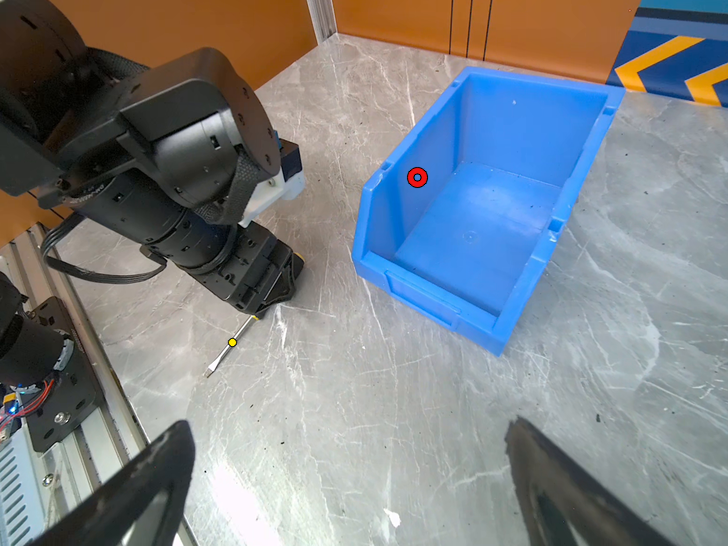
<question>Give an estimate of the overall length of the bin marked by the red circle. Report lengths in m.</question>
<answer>It measures roughly 0.249 m.</answer>
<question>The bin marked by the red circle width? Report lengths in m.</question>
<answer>The bin marked by the red circle: about 0.152 m.</answer>
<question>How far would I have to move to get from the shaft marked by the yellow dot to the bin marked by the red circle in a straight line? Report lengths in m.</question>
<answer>Roughly 0.264 m in a straight line.</answer>
